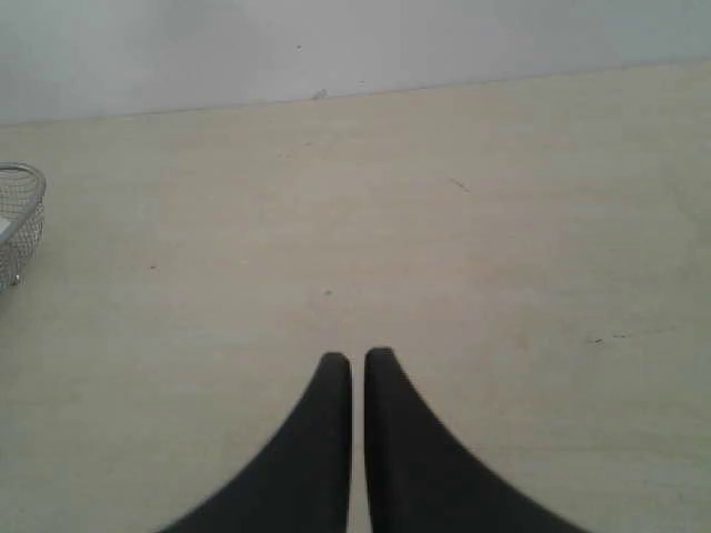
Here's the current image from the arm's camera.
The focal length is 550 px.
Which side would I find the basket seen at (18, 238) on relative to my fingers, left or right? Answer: left
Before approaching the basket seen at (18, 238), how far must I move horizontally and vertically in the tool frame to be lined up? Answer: left 271mm and down 82mm
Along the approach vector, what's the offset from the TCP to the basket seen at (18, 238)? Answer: 328mm
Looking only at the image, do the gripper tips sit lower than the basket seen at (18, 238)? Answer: yes
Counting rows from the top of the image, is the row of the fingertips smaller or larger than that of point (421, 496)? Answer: smaller
